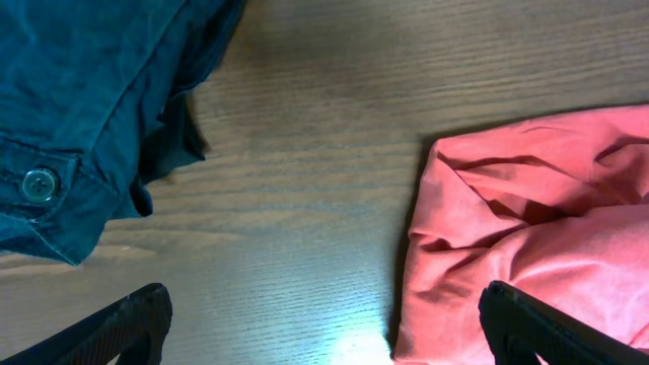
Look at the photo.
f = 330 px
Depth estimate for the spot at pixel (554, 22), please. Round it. It's 28 cm away.
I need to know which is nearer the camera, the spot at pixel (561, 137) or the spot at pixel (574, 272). I'd say the spot at pixel (574, 272).
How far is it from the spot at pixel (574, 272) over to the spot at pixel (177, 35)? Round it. 30 cm or so.
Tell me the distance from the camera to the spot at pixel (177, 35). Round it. 18 cm, roughly.
